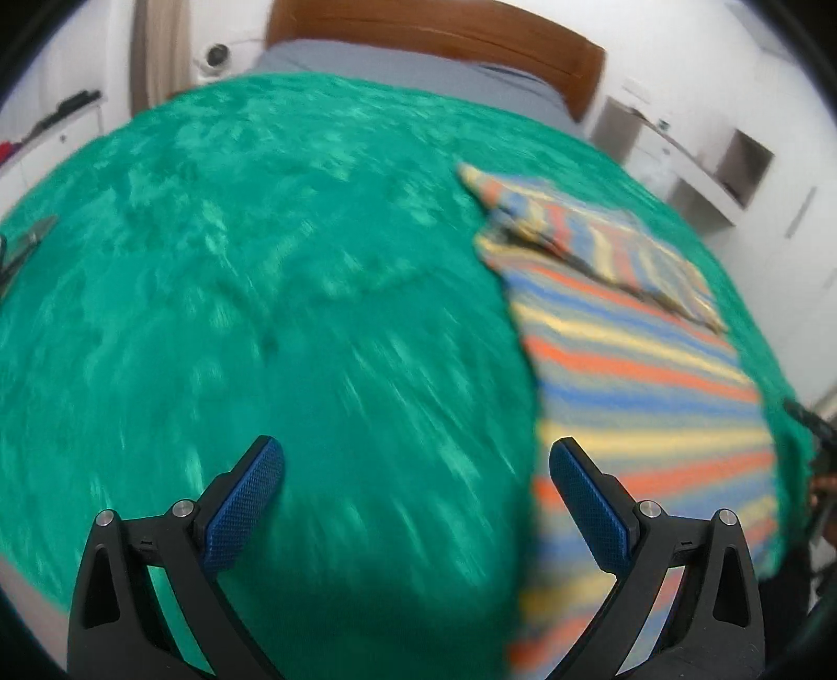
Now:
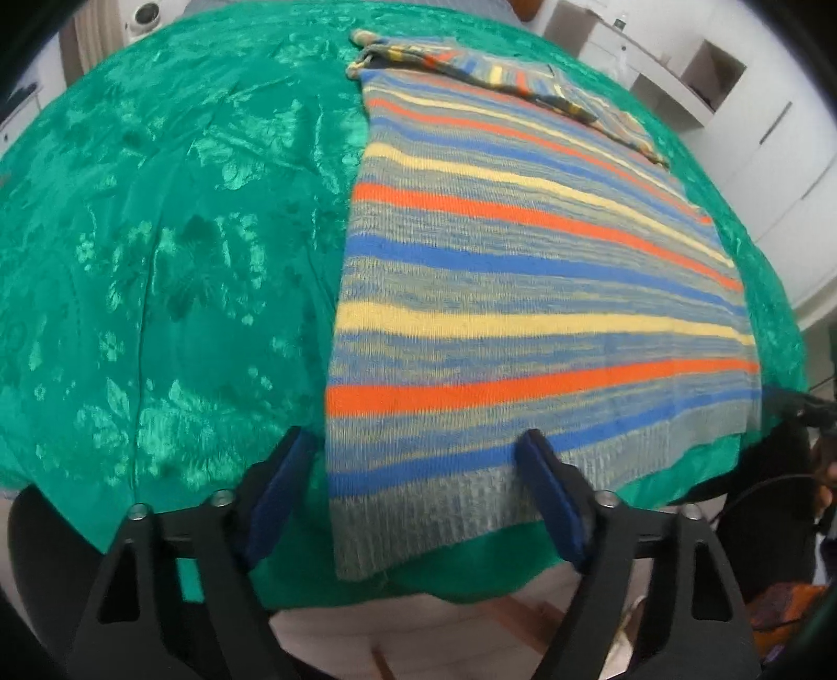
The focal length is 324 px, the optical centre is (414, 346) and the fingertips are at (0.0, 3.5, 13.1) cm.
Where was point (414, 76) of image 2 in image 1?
[544, 270]
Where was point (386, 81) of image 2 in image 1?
[530, 290]
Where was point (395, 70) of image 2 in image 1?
[525, 257]
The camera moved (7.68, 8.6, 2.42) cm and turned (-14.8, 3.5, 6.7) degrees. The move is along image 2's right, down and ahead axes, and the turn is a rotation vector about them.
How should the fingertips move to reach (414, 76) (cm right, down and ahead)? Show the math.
In image 1: (544, 270)
Lens distortion: too large to triangulate
Estimated depth ≈ 18.5 cm
Right of the camera ≈ 0.0 cm
Down from the camera ≈ -20.8 cm
Offset = (right, down, depth) - fingertips = (0.0, -20.8, 18.5) - (0.0, 3.5, 13.1) = (0.0, -24.3, 5.4) cm
Between the fingers? no
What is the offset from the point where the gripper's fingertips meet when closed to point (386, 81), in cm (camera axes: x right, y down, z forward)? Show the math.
In image 1: (530, 290)
Lens distortion: too large to triangulate
Estimated depth ≈ 17.0 cm
Right of the camera ≈ -1.9 cm
Down from the camera ≈ -18.6 cm
Offset = (right, down, depth) - fingertips = (-1.9, -18.6, 17.0) - (0.0, 3.5, 13.1) = (-1.9, -22.1, 3.9) cm
Between the fingers? no
